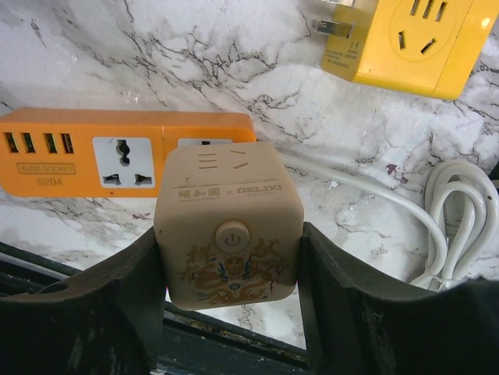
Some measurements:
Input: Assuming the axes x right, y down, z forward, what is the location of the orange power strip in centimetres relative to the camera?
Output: [-11.6, -2.2, 18.1]
